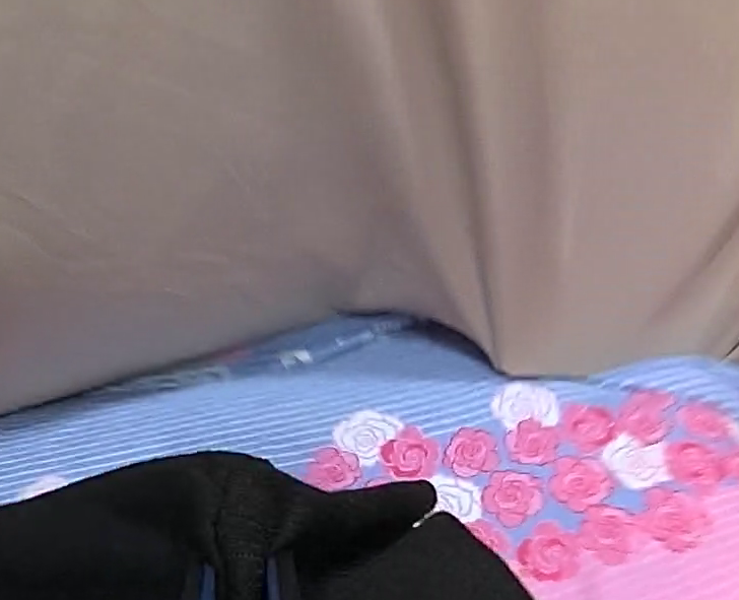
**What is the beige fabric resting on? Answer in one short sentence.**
It is resting on a blue and pink cloth with stripes and a rose pattern.

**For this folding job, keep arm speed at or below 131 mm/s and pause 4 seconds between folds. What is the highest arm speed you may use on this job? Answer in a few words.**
131 mm/s

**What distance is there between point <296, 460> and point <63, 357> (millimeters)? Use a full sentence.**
As the crow flies, point <296, 460> to point <63, 357> is 172 mm.

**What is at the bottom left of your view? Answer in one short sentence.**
It is something covered in black fabric, with a seam and a narrow part pointing right.

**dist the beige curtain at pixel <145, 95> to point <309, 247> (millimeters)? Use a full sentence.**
The segment joining the beige curtain at pixel <145, 95> and point <309, 247> has a length of 133 mm.

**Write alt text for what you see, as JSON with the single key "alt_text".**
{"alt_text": "Smooth beige fabric draped over a striped, rose-patterned cloth, with a black fabric-covered object in the foreground."}

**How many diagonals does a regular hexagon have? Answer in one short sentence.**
A regular hexagon has nine diagonals.

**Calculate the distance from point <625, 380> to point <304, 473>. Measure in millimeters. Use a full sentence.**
The 3D distance between point <625, 380> and point <304, 473> comes to 206 mm.

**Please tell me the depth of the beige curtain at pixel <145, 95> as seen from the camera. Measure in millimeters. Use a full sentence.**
In camera coordinates, the beige curtain at pixel <145, 95> has a depth of 277 mm.

